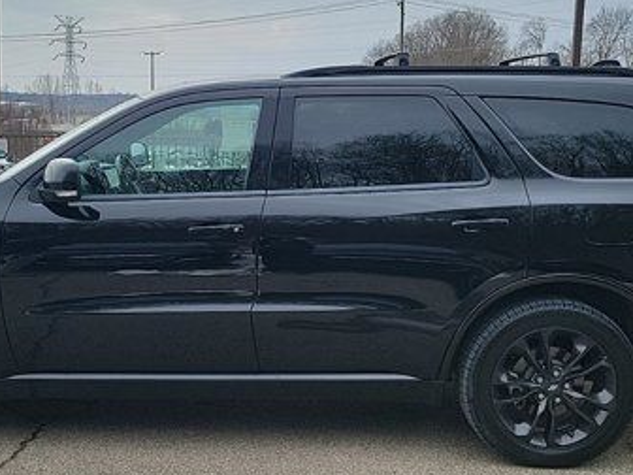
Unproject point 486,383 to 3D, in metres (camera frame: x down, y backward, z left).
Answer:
(0.67, -3.92, -0.77)

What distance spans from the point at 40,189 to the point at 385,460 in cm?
203

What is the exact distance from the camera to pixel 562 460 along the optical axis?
3.96 metres

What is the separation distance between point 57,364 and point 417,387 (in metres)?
1.67

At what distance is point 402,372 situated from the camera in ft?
12.9

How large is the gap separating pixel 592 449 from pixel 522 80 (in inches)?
68.1

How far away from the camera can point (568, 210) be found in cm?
389

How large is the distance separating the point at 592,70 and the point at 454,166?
2.78ft

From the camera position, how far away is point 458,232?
3.86 metres

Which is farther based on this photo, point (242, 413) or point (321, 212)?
point (242, 413)

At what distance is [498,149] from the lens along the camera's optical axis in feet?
13.0

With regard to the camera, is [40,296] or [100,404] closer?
[40,296]

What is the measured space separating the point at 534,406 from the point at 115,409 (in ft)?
7.09

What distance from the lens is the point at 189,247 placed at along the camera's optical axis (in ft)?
12.4

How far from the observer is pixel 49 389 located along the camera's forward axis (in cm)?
384

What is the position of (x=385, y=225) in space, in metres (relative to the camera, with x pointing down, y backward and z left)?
(-0.05, -3.84, -0.30)

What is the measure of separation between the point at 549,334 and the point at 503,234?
19.9 inches

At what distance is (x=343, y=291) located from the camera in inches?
152

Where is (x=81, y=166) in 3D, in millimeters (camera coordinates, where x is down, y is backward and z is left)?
(-322, -3790, 1069)

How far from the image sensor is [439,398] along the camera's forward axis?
4.02m
